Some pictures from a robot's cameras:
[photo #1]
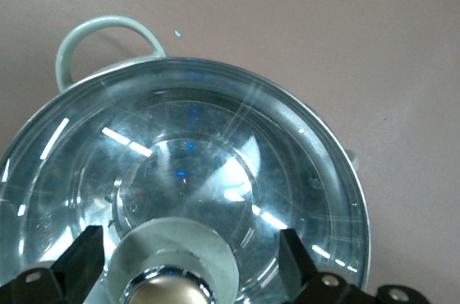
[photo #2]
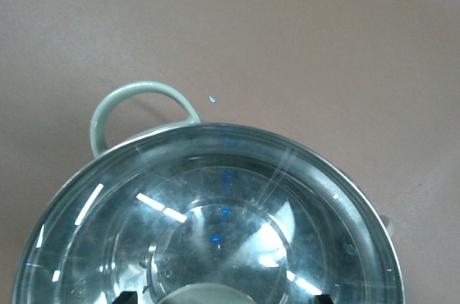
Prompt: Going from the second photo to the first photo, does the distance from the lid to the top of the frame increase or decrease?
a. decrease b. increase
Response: a.

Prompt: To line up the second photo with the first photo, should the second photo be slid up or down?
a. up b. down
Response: a.

